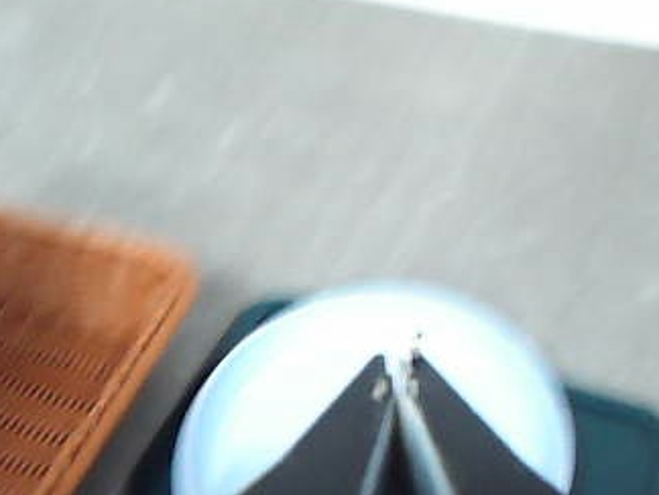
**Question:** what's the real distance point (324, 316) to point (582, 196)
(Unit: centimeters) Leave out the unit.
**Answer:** 21.6

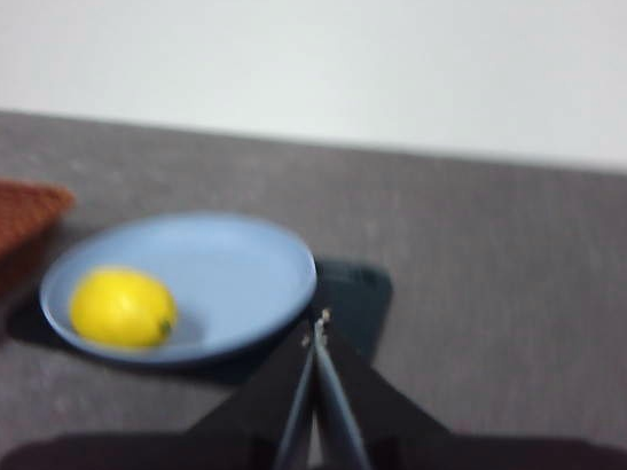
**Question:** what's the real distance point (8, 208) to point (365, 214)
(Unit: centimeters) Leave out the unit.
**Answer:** 34.4

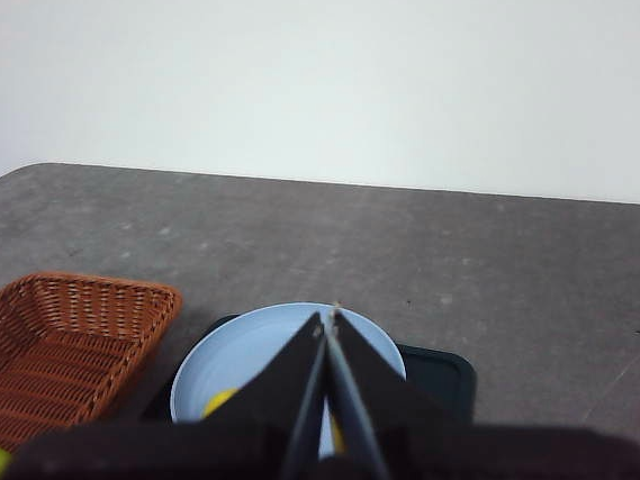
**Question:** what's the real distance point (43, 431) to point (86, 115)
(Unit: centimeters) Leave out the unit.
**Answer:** 64.7

